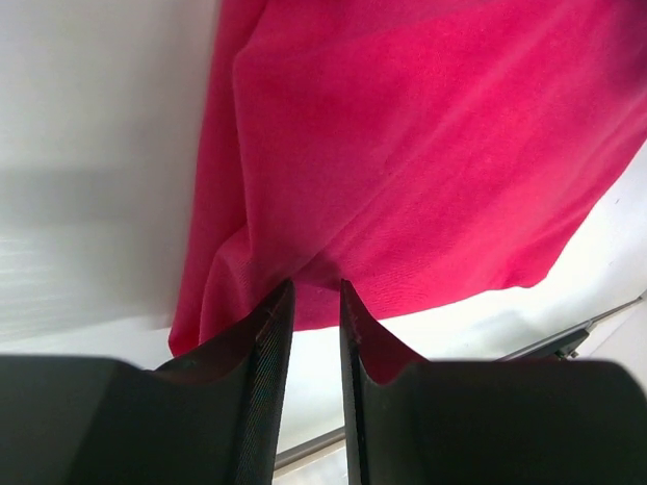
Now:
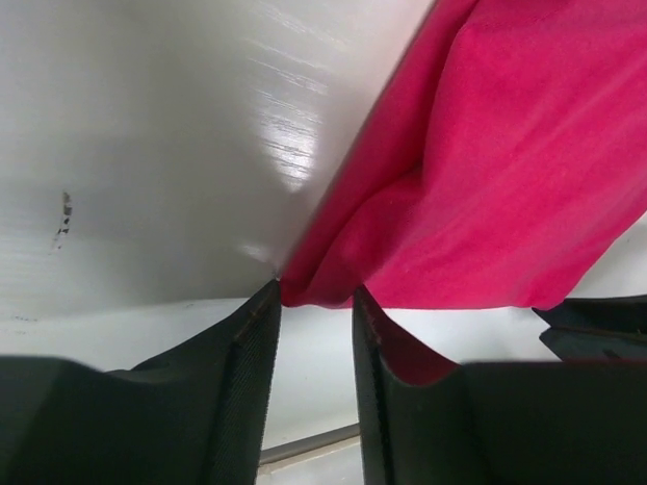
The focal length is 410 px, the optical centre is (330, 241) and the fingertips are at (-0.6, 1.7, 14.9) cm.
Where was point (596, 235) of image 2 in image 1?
[568, 205]
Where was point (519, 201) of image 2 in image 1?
[438, 199]
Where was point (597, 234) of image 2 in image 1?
[569, 204]
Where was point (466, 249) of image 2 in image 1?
[386, 259]
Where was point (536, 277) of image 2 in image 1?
[508, 258]
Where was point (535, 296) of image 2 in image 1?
[512, 276]
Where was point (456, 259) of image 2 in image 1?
[376, 272]
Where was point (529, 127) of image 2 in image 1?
[398, 136]
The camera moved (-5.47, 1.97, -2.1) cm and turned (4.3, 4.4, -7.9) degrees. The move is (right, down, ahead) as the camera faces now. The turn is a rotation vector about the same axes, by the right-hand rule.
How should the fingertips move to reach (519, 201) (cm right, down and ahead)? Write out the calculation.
Same point in image 1: (438, 199)
Lens distortion: small
With the camera's turn undone = (438, 199) rotated by (-4.3, -4.4, 7.9) degrees = (407, 243)
Shift in x = 407 - 519 = -112 px
Pixels from centre = 407 - 330 = 77 px
Depth = (focal length · move right - pixels from centre · move ahead) / shift = (410 · (-5.47) - 77 · (-2.1)) / (-112) = (-2242.7 - (-161.7)) / (-112) = -2081 / (-112) = 18.6 cm
Right of the camera = (x - centre x) · depth / focal length = (519 - 330) · 18.6 / 410 = 8.6 cm
Down from the camera = (y - centre y) · depth / focal length = (201 - 241) · 18.6 / 410 = -1.8 cm
Offset = (right, down, depth) - fingertips = (8.6, -1.8, 18.6) - (-0.6, 1.7, 14.9) = (9.2, -3.5, 3.7) cm
Between the fingers? no
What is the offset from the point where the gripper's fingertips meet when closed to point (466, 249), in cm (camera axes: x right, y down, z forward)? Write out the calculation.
Same point in image 1: (386, 259)
Lens distortion: small
With the camera's turn undone = (386, 259) rotated by (-4.3, -4.4, 7.9) degrees = (349, 295)
Shift in x = 349 - 466 = -117 px
Pixels from centre = 349 - 330 = 19 px
Depth = (focal length · move right - pixels from centre · move ahead) / shift = (410 · (-5.47) - 19 · (-2.1)) / (-117) = (-2242.7 - (-39.9)) / (-117) = -2202.8 / (-117) = 18.8 cm
Right of the camera = (x - centre x) · depth / focal length = (466 - 330) · 18.8 / 410 = 6.2 cm
Down from the camera = (y - centre y) · depth / focal length = (249 - 241) · 18.8 / 410 = 0.4 cm
Offset = (right, down, depth) - fingertips = (6.2, 0.4, 18.8) - (-0.6, 1.7, 14.9) = (6.8, -1.3, 3.9) cm
Between the fingers? no
